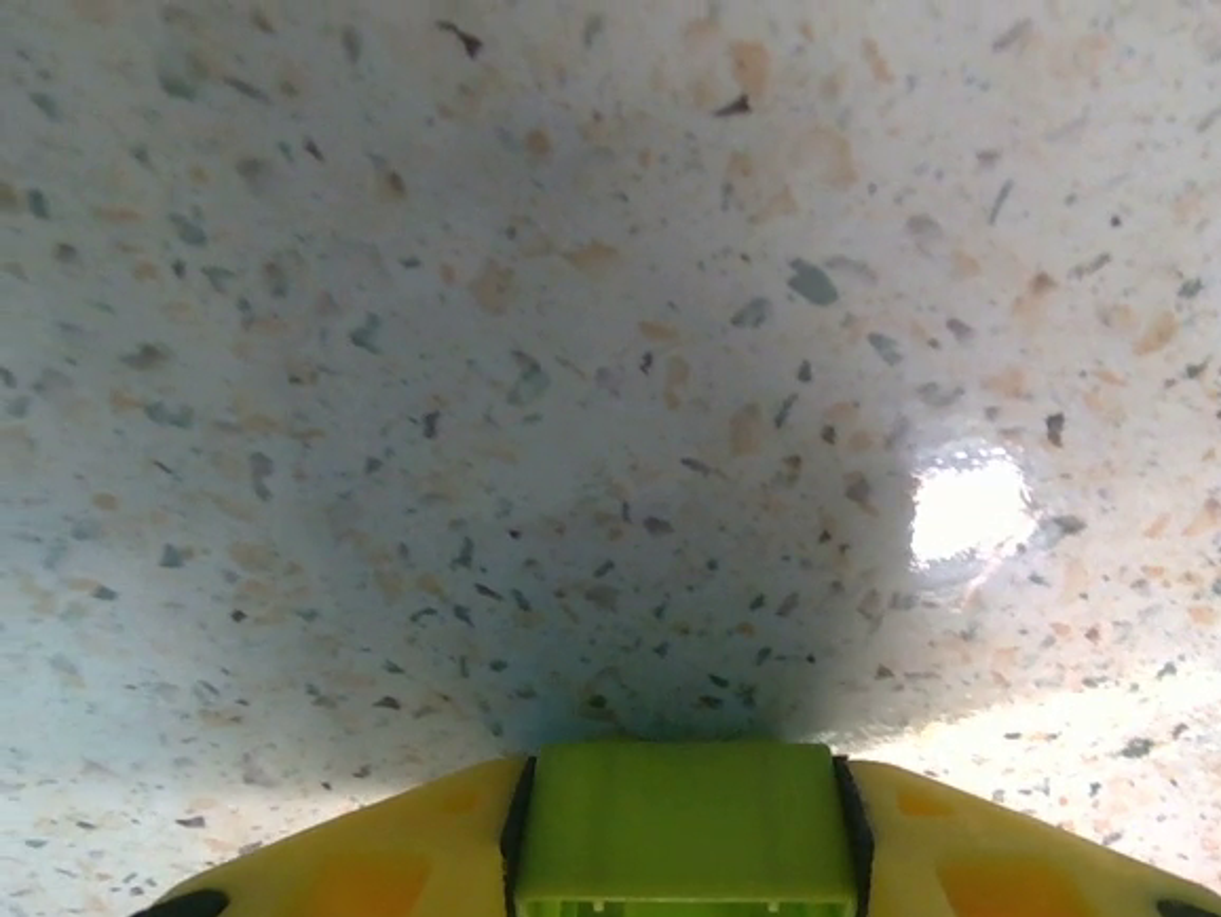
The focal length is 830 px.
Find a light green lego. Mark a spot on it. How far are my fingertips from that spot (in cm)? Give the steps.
Where the fingertips would meet: pixel (687, 808), depth ≈ 9.3 cm
Light green lego: pixel (687, 875), depth ≈ 7.4 cm
Forward = object depth - fingertip depth = 7.4 - 9.3 = -1.9 cm
Right of the fingertips ≈ 0.0 cm
Down from the fingertips ≈ -0.1 cm
Distance = √(forward² + right² + down²) = √((-1.9)² + 0.0² + (-0.1)²) = 1.9 cm
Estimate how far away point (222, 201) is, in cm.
6.7
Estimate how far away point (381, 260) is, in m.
0.070
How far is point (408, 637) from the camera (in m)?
0.087
